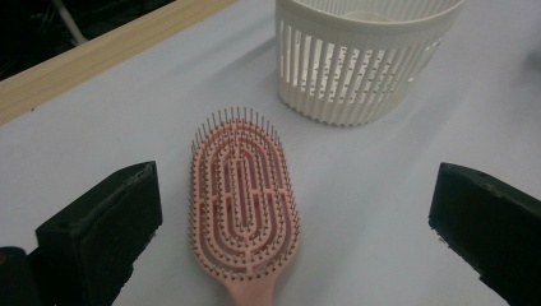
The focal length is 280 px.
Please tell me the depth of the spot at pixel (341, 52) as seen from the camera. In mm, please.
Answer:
The camera sees the spot at pixel (341, 52) at a depth of 186 millimeters.
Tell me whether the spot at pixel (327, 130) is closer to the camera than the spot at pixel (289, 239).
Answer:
no
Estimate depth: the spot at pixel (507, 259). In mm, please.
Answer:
The camera sees the spot at pixel (507, 259) at a depth of 67 millimeters.
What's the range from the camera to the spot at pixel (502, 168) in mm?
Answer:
The estimated depth of the spot at pixel (502, 168) from the camera is 225 millimeters.
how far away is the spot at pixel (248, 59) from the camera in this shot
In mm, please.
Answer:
From where the picture was taken, the spot at pixel (248, 59) is about 294 millimeters away.
